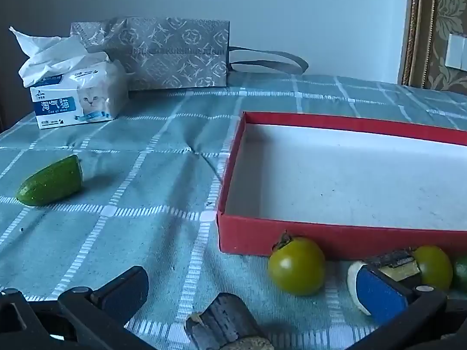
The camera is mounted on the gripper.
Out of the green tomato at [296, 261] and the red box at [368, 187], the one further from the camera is the red box.
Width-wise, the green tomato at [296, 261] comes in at 34 millimeters.
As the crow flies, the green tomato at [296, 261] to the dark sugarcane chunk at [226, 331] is 63 millimeters.
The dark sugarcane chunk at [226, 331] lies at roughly 134 millimeters from the camera.
